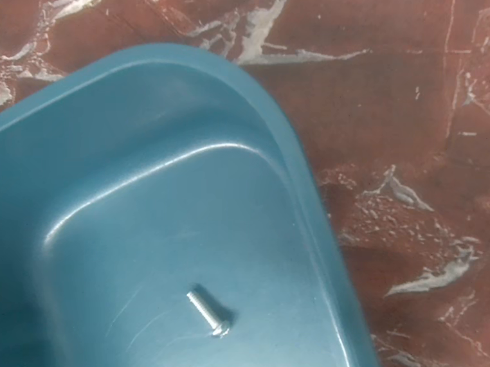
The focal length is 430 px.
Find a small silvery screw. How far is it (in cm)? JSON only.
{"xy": [215, 317], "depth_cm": 19.2}
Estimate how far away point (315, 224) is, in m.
0.118
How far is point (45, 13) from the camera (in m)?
0.217
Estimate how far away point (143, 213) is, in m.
0.202
